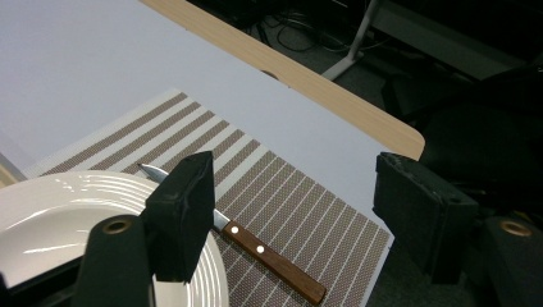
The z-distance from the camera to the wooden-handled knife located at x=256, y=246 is 9 in.
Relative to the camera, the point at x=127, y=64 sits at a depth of 14 in.
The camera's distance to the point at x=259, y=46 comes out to 19 in.
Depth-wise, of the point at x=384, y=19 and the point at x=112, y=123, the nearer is the point at x=112, y=123.
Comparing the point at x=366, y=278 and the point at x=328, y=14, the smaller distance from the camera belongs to the point at x=366, y=278.
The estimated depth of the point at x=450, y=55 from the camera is 53 in.
